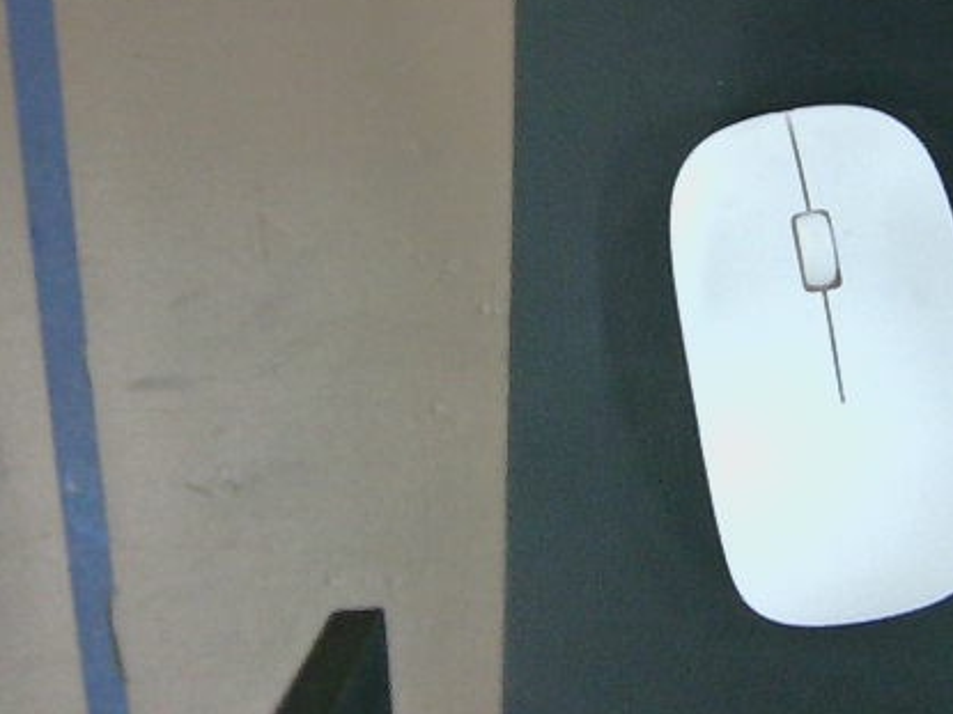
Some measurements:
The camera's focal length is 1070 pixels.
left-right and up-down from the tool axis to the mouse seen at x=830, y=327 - right by 28mm, up by 35mm
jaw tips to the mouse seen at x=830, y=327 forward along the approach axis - 54mm
